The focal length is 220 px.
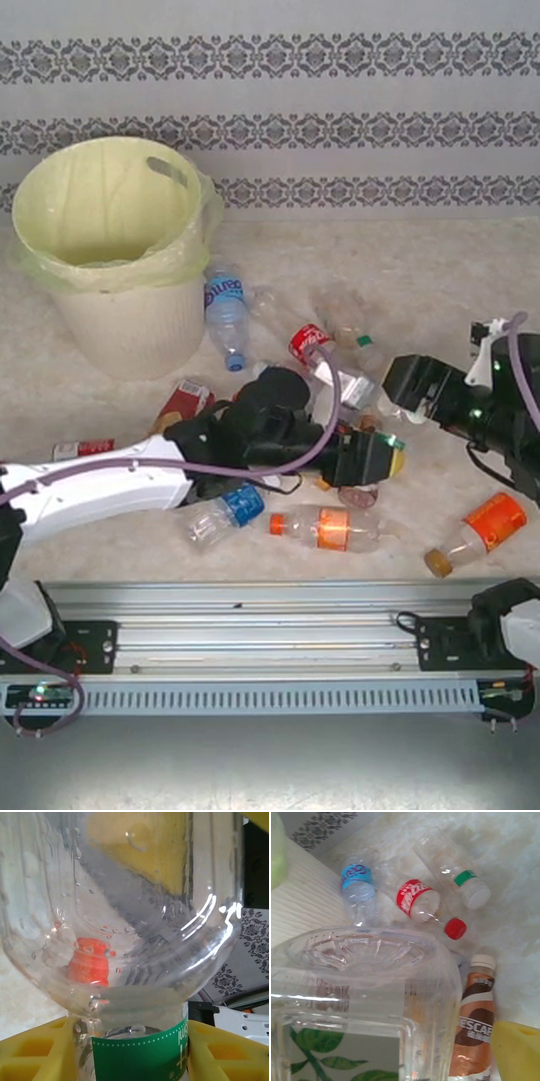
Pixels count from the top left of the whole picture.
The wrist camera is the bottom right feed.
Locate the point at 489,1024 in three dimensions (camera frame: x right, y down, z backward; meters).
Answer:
(0.099, 0.092, -0.264)

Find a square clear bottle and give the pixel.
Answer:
(353, 980)

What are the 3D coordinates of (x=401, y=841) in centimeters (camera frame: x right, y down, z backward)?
(-0.9, -23.9, -50.2)

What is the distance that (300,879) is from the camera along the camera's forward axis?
39.4 centimetres

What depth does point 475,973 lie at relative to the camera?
0.297 m

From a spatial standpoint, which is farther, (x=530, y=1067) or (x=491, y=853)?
(x=491, y=853)

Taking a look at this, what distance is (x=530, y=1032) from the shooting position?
0.081 meters

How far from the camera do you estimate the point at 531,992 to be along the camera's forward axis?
287 millimetres

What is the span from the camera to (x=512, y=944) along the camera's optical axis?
1.036 ft

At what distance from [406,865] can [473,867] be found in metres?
0.156

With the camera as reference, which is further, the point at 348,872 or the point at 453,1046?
the point at 348,872

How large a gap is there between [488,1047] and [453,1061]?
43mm

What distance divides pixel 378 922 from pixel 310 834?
381 millimetres

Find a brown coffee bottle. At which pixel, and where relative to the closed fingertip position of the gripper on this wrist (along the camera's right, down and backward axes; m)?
(476, 1031), offset (0.087, 0.062, -0.165)

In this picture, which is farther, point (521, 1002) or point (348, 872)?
point (348, 872)

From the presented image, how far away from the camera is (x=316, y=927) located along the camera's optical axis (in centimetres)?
44.6

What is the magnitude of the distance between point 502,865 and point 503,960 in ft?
0.506

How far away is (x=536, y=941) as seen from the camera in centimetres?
30.0

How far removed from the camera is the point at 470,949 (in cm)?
34.6
